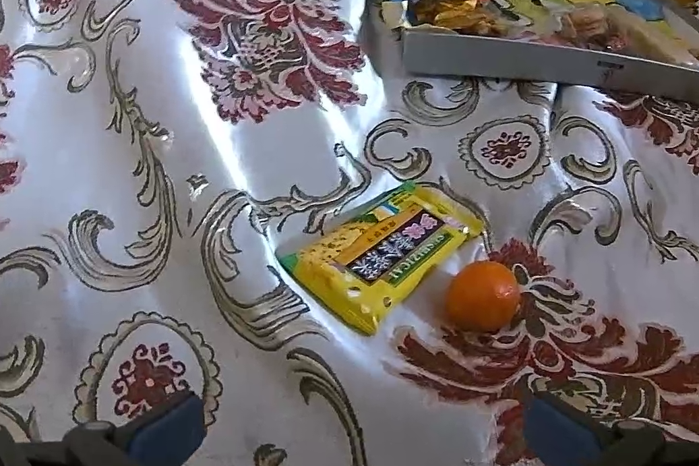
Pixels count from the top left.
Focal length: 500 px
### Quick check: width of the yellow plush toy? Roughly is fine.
This photo doesn't show any yellow plush toy.

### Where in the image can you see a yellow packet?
<386, 254>

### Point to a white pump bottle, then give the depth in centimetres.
I don't see any white pump bottle in this image.

